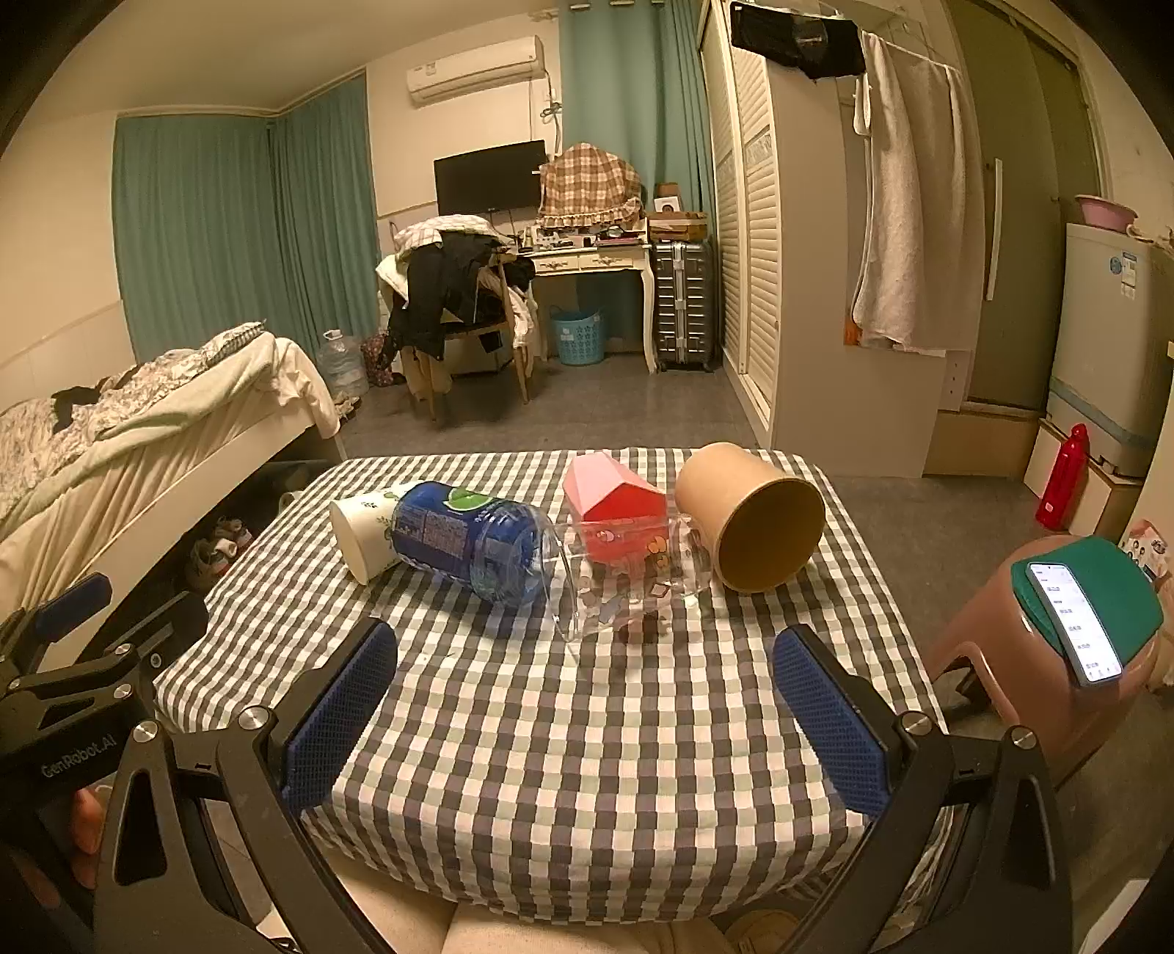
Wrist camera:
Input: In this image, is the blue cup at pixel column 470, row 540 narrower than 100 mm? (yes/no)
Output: yes
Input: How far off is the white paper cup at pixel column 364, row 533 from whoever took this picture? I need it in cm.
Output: 29.8 cm
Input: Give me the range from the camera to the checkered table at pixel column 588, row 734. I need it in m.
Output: 0.213 m
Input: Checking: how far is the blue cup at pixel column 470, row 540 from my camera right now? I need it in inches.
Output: 10.7 in
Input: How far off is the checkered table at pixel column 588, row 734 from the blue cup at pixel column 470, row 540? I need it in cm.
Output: 13.5 cm
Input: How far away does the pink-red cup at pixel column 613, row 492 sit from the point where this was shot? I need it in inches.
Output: 11.9 in
